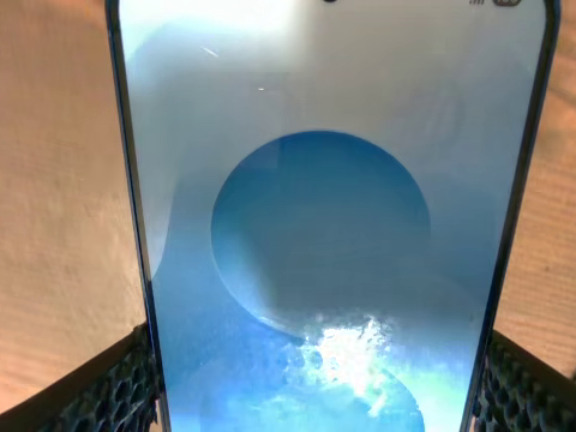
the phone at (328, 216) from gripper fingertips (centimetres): 3.9
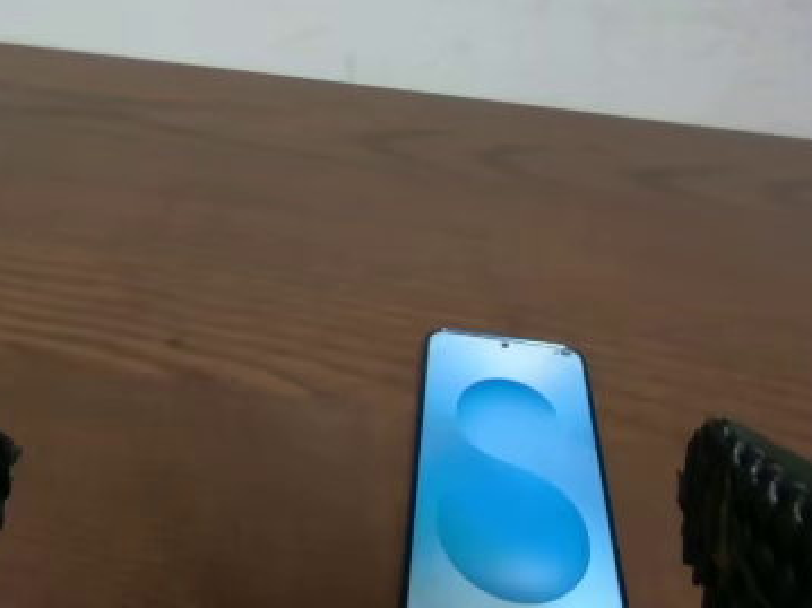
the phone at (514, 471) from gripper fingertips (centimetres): 21.6
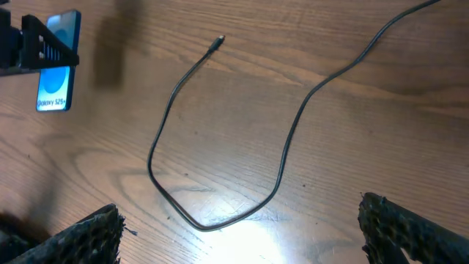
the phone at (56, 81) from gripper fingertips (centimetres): 38.2
